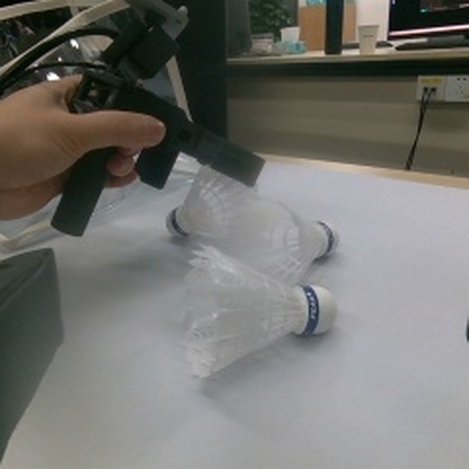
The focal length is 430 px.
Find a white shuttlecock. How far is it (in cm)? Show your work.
Position in the image: (215, 196)
Opposite edges: (191, 233), (229, 178)
Size in the image = √((229 − 191)² + (233 − 178)²) = 67 px
True size ≈ 5.3 cm
Distance from the camera = focal length × true size / size in the image = 430 × 5.3 / 67 = 34.0 cm
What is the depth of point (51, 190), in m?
0.281
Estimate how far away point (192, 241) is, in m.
0.349
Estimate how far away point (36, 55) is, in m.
0.291
